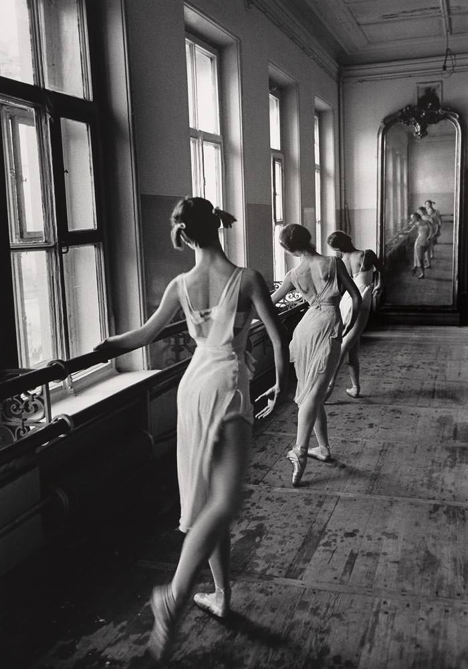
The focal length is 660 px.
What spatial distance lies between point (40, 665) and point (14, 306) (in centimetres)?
147

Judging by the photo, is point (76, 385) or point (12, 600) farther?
point (76, 385)

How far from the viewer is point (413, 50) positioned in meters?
9.37

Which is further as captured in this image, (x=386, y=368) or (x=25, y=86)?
(x=386, y=368)

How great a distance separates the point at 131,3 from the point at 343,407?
11.5 ft

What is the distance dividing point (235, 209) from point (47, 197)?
2.81 metres

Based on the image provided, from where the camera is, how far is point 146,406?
3998 mm

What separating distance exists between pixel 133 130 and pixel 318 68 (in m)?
5.57

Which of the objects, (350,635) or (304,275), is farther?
(304,275)

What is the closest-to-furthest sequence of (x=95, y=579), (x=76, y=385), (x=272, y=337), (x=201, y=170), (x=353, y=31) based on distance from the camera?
(x=272, y=337), (x=95, y=579), (x=76, y=385), (x=201, y=170), (x=353, y=31)

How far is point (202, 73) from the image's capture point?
5594 millimetres

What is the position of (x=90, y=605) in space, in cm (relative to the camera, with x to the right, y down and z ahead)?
(-59, 111, 272)

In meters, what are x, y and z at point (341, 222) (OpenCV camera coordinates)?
(1.64, -1.72, 10.18)

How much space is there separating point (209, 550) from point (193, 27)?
4332 millimetres

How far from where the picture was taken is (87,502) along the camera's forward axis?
327 centimetres

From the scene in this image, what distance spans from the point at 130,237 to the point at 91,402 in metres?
1.06

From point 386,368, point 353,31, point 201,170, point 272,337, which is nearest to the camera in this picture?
point 272,337

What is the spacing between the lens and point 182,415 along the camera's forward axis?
237cm

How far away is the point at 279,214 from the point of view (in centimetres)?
745

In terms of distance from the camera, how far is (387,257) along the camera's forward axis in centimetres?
1012

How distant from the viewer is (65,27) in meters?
3.54

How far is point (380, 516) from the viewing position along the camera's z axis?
11.6ft

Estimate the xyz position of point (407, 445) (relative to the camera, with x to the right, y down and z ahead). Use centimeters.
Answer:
(122, 78, 468)
